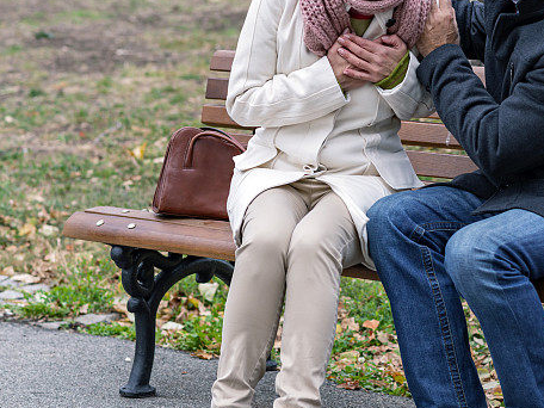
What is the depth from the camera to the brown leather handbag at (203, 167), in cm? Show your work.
Opposite edges: (208, 127), (188, 218)
Physical span across the view ~ 29.6 cm
Span in the image = sqrt((208 - 188)**2 + (218 - 127)**2) = 93 px
Focal length ~ 1180 px
Distance = focal length * physical span / span in the image = 1180 * 29.6 / 93 = 375.6 cm
